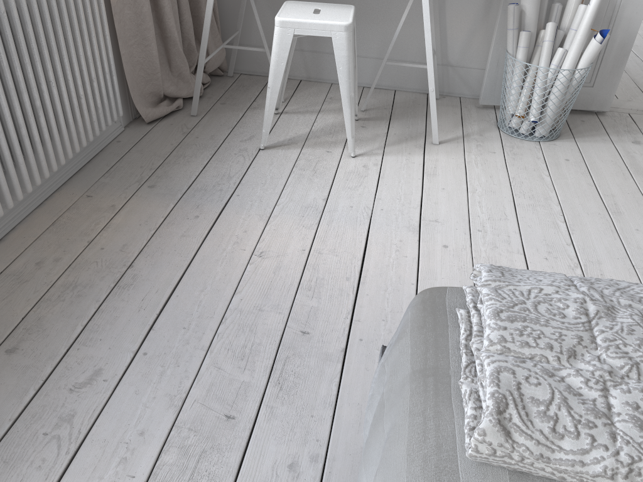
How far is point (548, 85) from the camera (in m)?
2.515
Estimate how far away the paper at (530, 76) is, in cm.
253.9
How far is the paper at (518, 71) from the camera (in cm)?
253.1
